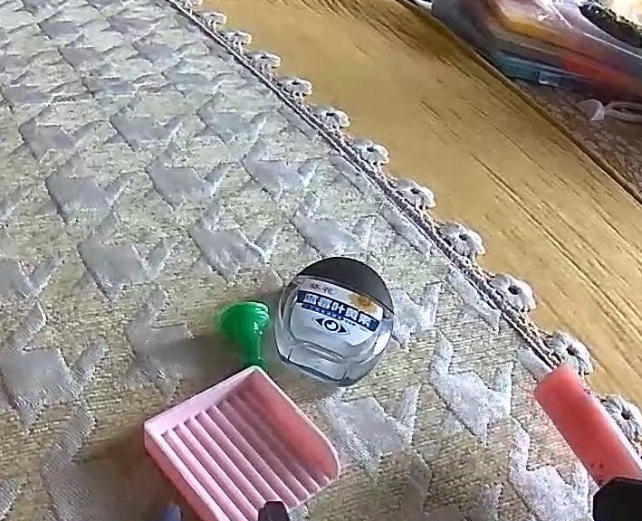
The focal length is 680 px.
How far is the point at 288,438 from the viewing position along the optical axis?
0.633 feet

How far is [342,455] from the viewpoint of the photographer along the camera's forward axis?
200mm

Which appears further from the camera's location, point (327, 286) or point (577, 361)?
point (577, 361)

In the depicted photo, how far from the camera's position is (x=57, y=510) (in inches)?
6.39

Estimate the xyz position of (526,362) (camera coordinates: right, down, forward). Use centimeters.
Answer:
(8.0, 3.7, 25.2)

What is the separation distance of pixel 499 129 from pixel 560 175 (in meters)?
0.049

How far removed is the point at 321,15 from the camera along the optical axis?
1.594 ft

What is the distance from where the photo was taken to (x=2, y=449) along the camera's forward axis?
0.562 ft

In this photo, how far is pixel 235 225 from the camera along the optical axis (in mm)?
272

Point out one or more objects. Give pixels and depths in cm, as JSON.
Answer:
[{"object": "pink ridged soap dish", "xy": [240, 455], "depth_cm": 18.5}, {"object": "green funnel", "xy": [246, 326], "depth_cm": 21.5}, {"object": "black cap", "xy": [345, 277], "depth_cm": 23.8}, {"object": "tube", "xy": [584, 419], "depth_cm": 19.1}]

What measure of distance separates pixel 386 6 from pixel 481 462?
0.405 meters

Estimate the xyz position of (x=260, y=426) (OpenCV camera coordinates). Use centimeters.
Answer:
(-1.7, 4.8, 19.4)

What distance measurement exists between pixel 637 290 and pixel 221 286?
8.23 inches

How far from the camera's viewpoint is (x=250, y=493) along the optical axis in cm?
17.8

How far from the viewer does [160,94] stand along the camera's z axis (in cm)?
33.8

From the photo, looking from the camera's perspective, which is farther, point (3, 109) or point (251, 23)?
point (251, 23)

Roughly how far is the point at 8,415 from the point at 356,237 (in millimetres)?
158

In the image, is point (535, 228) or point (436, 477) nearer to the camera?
point (436, 477)
